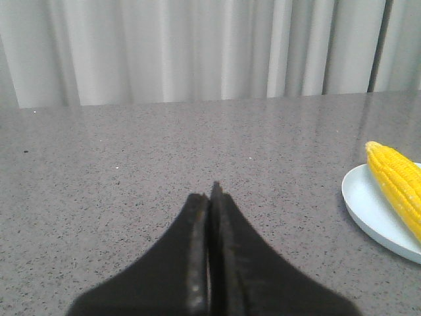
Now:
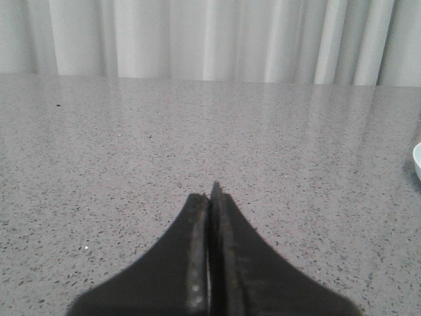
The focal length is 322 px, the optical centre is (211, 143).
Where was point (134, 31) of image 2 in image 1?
[92, 60]
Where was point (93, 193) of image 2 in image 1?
[74, 254]
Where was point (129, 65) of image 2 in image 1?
[90, 93]
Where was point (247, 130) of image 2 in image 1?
[207, 162]
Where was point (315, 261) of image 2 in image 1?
hidden
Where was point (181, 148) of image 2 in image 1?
[148, 191]
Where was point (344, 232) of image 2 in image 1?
hidden
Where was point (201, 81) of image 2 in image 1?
[162, 103]
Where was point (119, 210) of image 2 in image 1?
[99, 271]
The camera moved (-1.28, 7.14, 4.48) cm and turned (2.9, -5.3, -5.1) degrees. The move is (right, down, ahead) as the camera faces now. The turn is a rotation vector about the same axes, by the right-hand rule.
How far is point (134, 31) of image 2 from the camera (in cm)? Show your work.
Match in image 1: (92, 60)
Lens distortion: small
With the camera's turn undone = (92, 60) rotated by (-2.9, 5.3, 5.1) degrees = (133, 71)
Parallax in y = 71 − 31 = 40 px
Pixels from centre = 71 − 143 = -72 px
Depth = (focal length × move down − pixels from centre × move ahead) / parallax = (322 × 7.14 − (-72) × 4.48) / 40 = (2299.08 − (-322.56)) / 40 = 2621.64 / 40 = 65.5 cm
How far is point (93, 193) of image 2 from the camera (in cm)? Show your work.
Match in image 1: (74, 254)
Lens distortion: small
With the camera's turn undone = (74, 254) rotated by (-2.9, 5.3, 5.1) degrees = (96, 257)
Parallax in y = 257 − 193 = 64 px
Pixels from centre = 257 − 143 = 114 px
Depth = (focal length × move down − pixels from centre × move ahead) / parallax = (322 × 7.14 − 114 × 4.48) / 64 = (2299.08 − 510.72) / 64 = 1788.36 / 64 = 27.9 cm
